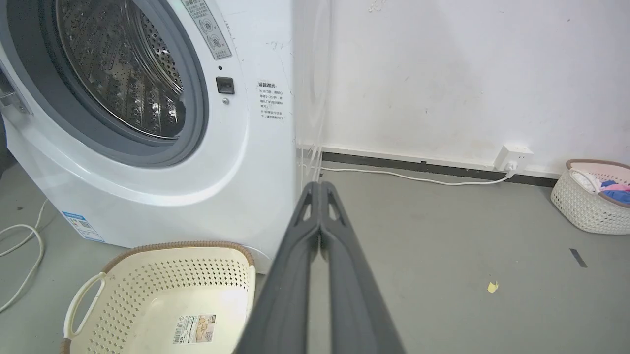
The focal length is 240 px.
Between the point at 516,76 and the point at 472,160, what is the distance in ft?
1.013

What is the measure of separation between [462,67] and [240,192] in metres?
0.750

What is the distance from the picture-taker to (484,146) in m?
0.862

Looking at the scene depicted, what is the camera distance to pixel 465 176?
0.935m

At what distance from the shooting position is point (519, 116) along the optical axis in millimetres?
788

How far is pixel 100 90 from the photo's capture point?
49.6 cm

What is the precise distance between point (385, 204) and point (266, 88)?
0.650 m

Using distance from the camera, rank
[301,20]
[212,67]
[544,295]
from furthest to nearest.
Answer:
[544,295], [212,67], [301,20]

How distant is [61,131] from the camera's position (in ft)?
1.412

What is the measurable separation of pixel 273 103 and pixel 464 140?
810 millimetres

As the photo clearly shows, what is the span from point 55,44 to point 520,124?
1.238 m

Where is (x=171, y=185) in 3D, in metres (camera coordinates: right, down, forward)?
(-0.278, 0.025, 0.464)

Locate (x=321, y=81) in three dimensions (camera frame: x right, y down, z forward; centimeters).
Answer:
(1.7, -21.5, 56.0)

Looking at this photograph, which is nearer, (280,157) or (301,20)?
(301,20)

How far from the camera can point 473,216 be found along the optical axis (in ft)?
2.622

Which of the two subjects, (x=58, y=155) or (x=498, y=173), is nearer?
(x=58, y=155)

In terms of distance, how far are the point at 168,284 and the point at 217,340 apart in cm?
17.7

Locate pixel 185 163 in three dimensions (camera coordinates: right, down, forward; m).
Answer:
(-0.230, -0.017, 0.426)

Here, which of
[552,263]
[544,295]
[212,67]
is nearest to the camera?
[212,67]

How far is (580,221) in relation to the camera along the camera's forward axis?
0.757 metres

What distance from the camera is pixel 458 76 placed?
74.0 cm

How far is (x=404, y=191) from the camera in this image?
88.3 centimetres
